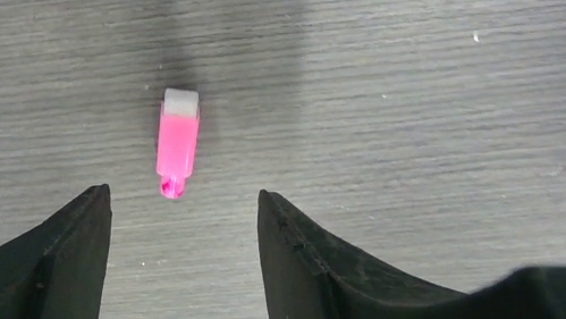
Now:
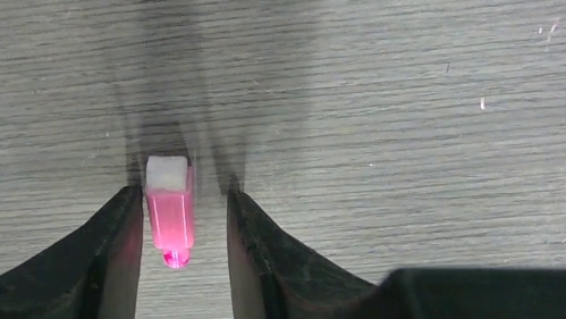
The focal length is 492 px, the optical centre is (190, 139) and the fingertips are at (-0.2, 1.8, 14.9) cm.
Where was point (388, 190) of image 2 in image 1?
[398, 121]
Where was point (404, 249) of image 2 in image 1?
[414, 183]
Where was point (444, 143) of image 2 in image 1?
[445, 74]
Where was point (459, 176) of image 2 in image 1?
[460, 107]
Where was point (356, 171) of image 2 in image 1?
[371, 103]
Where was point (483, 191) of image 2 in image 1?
[481, 122]
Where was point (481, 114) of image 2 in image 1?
[475, 46]
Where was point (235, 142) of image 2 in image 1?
[270, 73]
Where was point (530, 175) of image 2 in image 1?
[520, 106]
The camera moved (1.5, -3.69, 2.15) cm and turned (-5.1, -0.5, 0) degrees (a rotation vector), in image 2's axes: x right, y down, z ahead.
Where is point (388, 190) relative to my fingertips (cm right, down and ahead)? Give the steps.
Match in image 1: (398, 121)
Lens distortion: small
With the camera's turn undone = (398, 121) rotated by (5.1, 0.5, 0) degrees = (405, 77)
Shift in y = 77 - 190 = -113 px
Pixels from centre = 77 - 139 = -62 px
Depth = (focal length · move down - pixels from centre · move ahead) / shift = (492 · (-3.69) - (-62) · 2.15) / (-113) = (-1815.48 - (-133.3)) / (-113) = -1682.18 / (-113) = 14.9 cm
Right of the camera = (x - centre x) · depth / focal length = (388 - 190) · 14.9 / 492 = 6.0 cm
Down from the camera = (y - centre y) · depth / focal length = (190 - 139) · 14.9 / 492 = 1.5 cm
Offset = (right, down, depth) - fingertips = (6.0, 1.5, 14.9) - (-0.2, 1.8, 14.9) = (6.2, -0.3, 0.0) cm
Between the fingers? no
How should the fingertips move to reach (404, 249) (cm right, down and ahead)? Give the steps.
Match in image 1: (414, 183)
Lens distortion: small
With the camera's turn undone = (414, 183) rotated by (5.1, 0.5, 0) degrees = (418, 139)
Shift in y = 139 - 249 = -110 px
Pixels from centre = 139 - 139 = 0 px
Depth = (focal length · move down - pixels from centre · move ahead) / shift = (492 · (-3.69) - 0 · 2.15) / (-110) = (-1815.48 - 0) / (-110) = -1815.48 / (-110) = 16.5 cm
Right of the camera = (x - centre x) · depth / focal length = (404 - 190) · 16.5 / 492 = 7.2 cm
Down from the camera = (y - centre y) · depth / focal length = (249 - 139) · 16.5 / 492 = 3.7 cm
Offset = (right, down, depth) - fingertips = (7.2, 3.7, 16.5) - (-0.2, 1.8, 14.9) = (7.4, 1.9, 1.6) cm
Between the fingers? no
